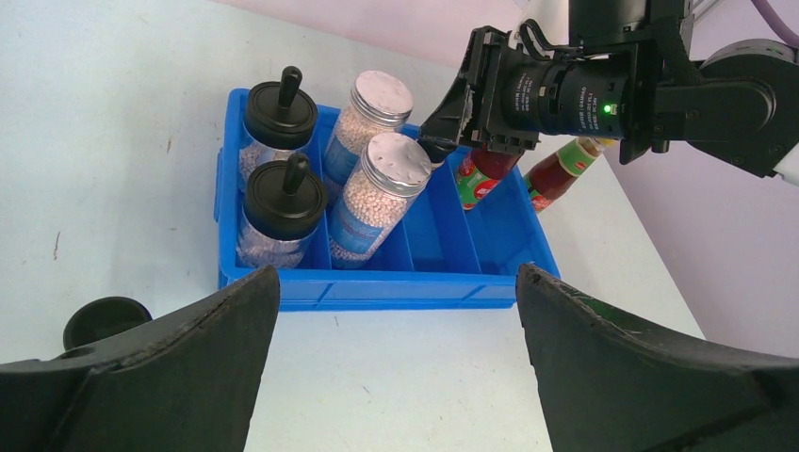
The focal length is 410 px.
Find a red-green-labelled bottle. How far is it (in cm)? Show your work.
Position in the image: (553, 174)
Endpoints: (553, 154), (577, 178)
Size in the image = √((577 - 553)² + (178 - 154)²) = 34 px
Physical size ≈ 4.1 cm
Depth = focal length · physical size / size in the image = 410 · 4.1 / 34 = 49.4 cm
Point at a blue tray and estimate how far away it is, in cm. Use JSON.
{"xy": [428, 259], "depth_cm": 48.2}
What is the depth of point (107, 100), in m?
0.410
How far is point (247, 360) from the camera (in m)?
0.116
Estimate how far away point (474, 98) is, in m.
0.357
